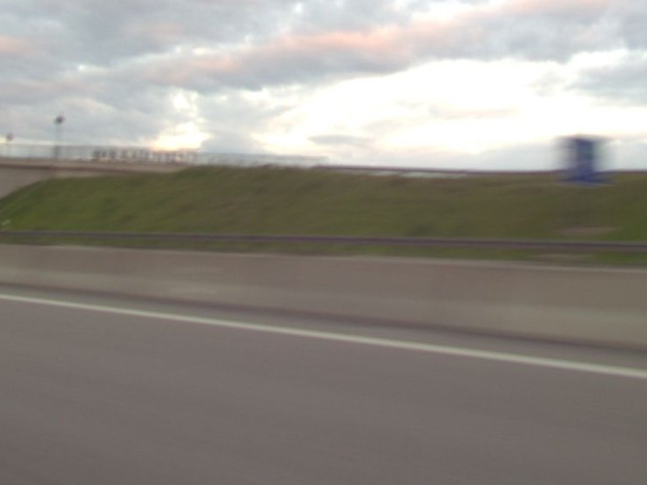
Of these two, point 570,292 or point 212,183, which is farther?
point 212,183

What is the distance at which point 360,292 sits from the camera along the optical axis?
38.8 ft

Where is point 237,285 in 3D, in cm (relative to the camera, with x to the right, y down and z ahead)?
(-133, 64, 1350)

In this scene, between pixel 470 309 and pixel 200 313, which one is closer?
pixel 470 309

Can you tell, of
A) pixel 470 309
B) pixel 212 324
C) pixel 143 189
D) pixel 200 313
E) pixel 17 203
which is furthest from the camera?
pixel 17 203

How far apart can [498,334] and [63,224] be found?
54.1 meters

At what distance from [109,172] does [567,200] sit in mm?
40532

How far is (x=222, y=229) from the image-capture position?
48199 mm

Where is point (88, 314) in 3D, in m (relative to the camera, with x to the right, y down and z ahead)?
(-3.53, 1.04, 13.13)

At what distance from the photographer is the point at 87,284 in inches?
637

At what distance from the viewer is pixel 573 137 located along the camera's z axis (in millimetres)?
31866

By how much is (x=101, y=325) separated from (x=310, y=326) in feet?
9.55

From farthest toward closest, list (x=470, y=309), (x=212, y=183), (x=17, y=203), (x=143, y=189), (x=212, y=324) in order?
1. (x=17, y=203)
2. (x=143, y=189)
3. (x=212, y=183)
4. (x=212, y=324)
5. (x=470, y=309)

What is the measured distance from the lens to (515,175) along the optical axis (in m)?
47.7

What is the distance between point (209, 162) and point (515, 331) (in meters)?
56.6

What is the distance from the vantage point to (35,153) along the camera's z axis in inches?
2866

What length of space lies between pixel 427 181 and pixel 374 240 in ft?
19.0

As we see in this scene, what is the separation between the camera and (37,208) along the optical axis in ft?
216

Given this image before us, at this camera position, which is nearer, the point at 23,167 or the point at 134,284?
the point at 134,284

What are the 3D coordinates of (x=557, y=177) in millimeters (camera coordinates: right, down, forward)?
(10517, -2879, 38874)

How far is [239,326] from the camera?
37.9ft

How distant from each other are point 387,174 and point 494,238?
19026mm

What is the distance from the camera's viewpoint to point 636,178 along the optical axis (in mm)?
35435
